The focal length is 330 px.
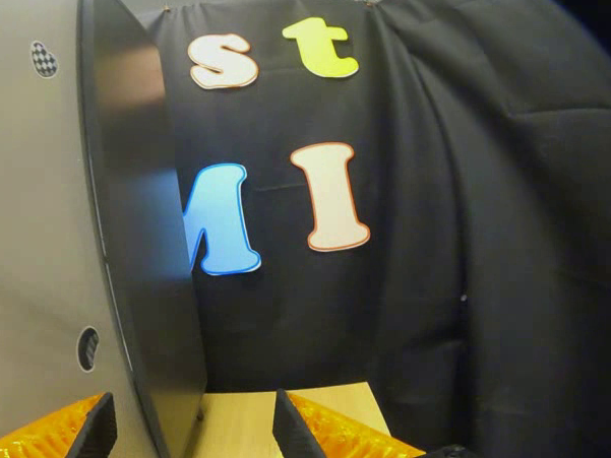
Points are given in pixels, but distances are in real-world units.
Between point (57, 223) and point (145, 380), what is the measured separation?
216 millimetres

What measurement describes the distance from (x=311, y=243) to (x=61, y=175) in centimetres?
67.2

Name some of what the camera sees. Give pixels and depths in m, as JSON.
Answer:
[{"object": "door", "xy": [134, 227], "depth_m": 0.328}]

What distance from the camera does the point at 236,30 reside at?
81.7 cm

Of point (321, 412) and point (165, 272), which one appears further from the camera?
point (165, 272)

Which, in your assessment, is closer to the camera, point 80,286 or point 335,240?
point 80,286

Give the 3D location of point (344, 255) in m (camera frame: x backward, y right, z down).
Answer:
(-0.854, 0.103, 0.075)

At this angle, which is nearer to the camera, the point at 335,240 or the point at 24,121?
the point at 24,121

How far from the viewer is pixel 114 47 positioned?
0.31 metres

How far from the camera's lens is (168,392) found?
34.5 cm

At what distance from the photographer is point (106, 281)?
263 millimetres

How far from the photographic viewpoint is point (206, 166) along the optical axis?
2.559ft

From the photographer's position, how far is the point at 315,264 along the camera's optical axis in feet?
2.77

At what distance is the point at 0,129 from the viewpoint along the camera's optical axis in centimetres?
13.3

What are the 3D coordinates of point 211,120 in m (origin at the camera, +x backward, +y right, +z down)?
(-0.785, -0.222, -0.327)

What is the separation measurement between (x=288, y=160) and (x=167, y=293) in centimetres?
52.7

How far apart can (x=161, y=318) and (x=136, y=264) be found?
0.10 meters

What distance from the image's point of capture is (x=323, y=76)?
0.84 m
